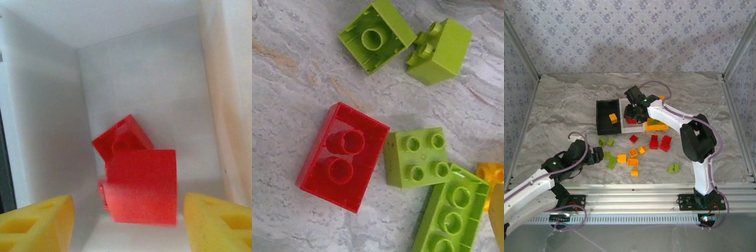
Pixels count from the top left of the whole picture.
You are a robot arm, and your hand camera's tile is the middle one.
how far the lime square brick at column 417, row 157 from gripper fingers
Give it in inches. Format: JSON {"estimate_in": 3.5}
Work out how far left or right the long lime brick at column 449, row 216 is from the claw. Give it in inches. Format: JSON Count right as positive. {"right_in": 2.4}
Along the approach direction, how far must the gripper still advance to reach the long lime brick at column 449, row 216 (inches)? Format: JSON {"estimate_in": 2.5}
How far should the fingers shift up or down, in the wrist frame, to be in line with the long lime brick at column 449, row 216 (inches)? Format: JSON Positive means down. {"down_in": 3.1}
